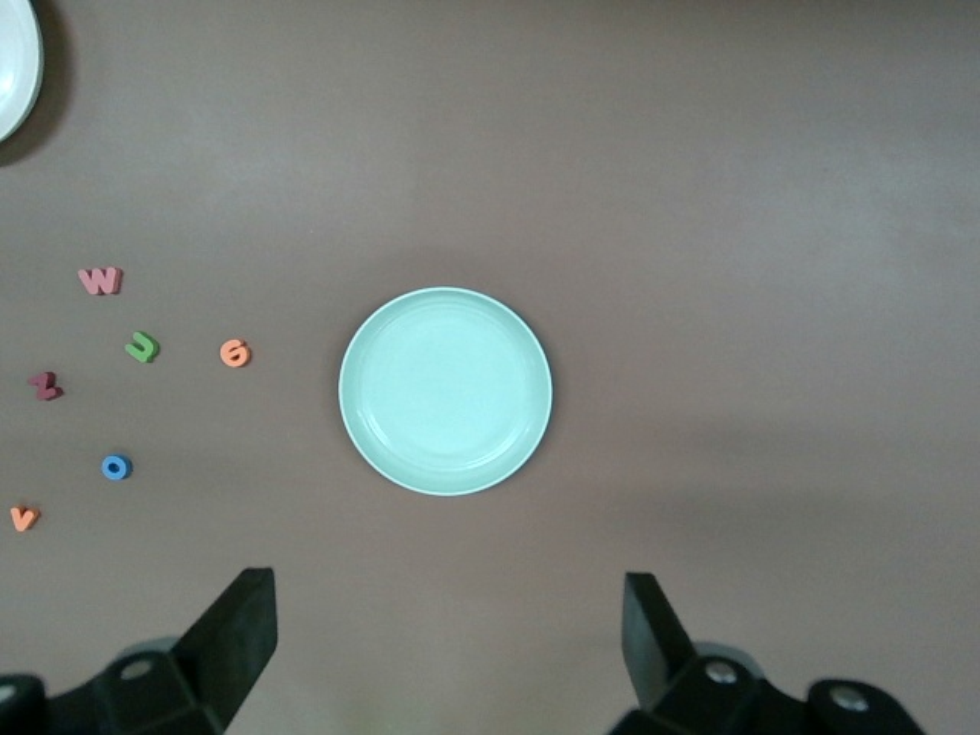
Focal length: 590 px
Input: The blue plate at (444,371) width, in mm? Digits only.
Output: 198
